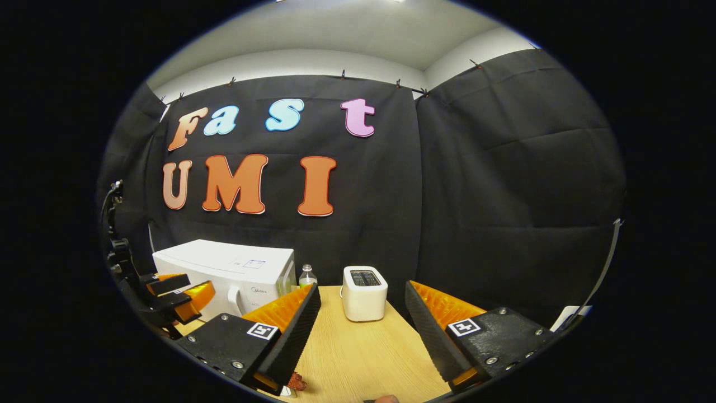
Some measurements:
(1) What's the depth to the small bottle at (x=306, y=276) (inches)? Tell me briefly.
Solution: From the lens, the small bottle at (x=306, y=276) is about 21.0 in away.
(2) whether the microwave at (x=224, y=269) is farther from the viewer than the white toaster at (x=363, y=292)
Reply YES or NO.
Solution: NO
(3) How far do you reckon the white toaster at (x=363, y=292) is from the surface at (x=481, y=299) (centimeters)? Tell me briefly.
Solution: From the white toaster at (x=363, y=292) to the surface at (x=481, y=299) it is 55.6 cm.
